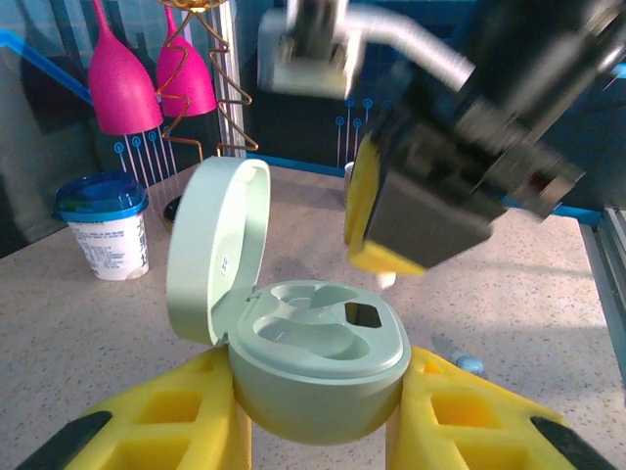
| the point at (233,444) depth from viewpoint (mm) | 65 |
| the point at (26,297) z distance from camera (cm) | 43.0 |
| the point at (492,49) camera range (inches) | 5.5 |
